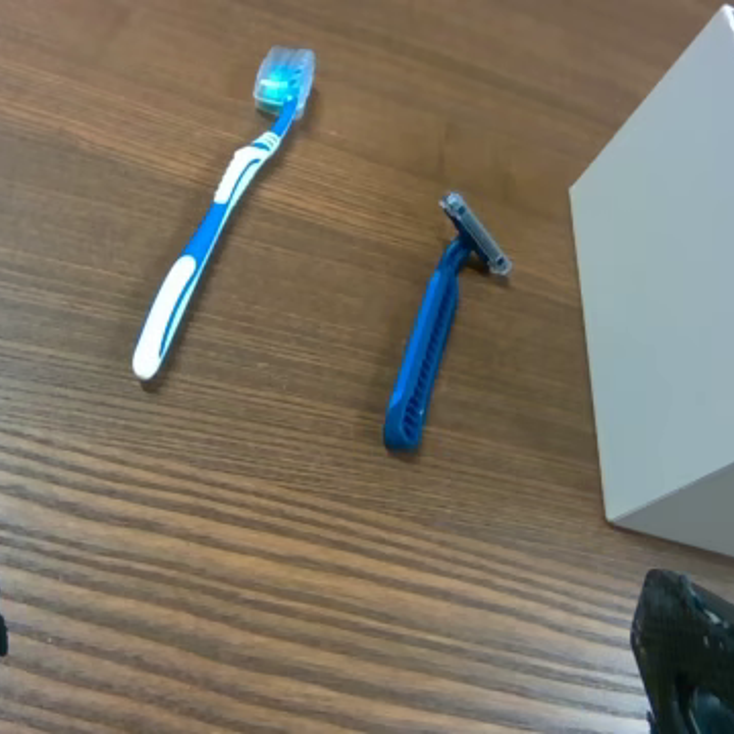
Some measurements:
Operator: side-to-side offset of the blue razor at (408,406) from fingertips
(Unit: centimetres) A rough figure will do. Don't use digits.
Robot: Three centimetres to the right
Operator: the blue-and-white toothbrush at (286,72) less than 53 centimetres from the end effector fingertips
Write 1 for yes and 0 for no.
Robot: 1
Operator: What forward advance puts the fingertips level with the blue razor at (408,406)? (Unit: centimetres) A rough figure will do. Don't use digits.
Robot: Thirteen centimetres
